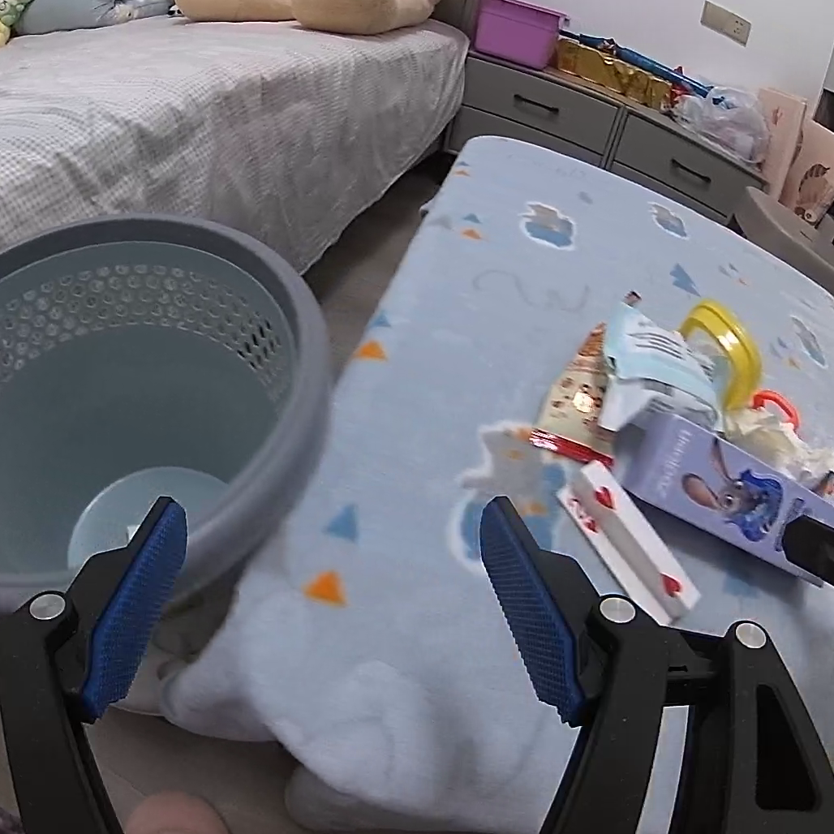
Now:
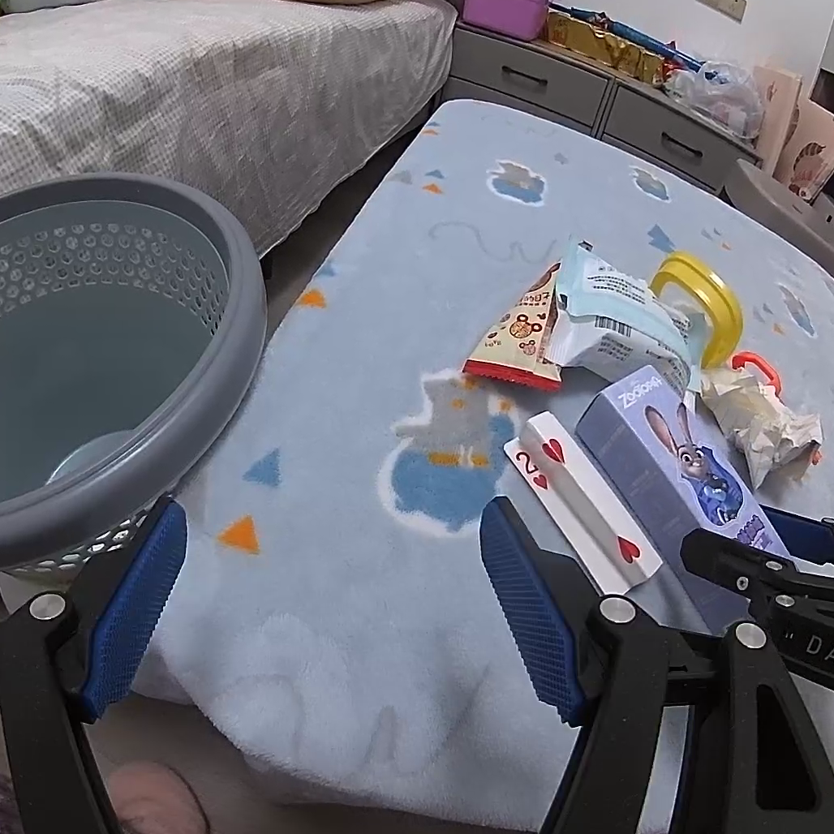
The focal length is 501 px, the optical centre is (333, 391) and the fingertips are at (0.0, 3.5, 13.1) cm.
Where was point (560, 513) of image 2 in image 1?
[609, 554]
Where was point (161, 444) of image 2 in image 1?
[252, 502]
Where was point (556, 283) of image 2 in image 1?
[605, 346]
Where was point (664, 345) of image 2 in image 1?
[700, 399]
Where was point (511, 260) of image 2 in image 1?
[550, 308]
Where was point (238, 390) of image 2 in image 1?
[315, 446]
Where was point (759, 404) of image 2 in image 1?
[779, 440]
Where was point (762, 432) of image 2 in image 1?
[783, 467]
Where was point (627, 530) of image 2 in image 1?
[670, 568]
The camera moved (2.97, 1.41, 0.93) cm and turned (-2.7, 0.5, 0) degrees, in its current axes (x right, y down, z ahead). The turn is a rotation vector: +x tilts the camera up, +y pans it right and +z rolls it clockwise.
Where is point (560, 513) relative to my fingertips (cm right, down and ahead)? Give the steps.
Same point in image 1: (609, 554)
Lens distortion: too large to triangulate
Depth by eye ≈ 19.1 cm
Right of the camera ≈ 9.6 cm
Down from the camera ≈ 5.2 cm
Offset = (right, down, depth) − fingertips = (9.6, 5.2, 19.1) − (0.0, 3.5, 13.1) = (9.6, 1.7, 6.0) cm
Between the fingers? no
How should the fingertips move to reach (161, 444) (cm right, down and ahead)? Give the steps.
Same point in image 1: (252, 502)
Lens distortion: too large to triangulate
Depth by eye ≈ 17.1 cm
Right of the camera ≈ -6.1 cm
Down from the camera ≈ 1.9 cm
Offset = (right, down, depth) − fingertips = (-6.1, 1.9, 17.1) − (0.0, 3.5, 13.1) = (-6.1, -1.6, 4.0) cm
Between the fingers? no
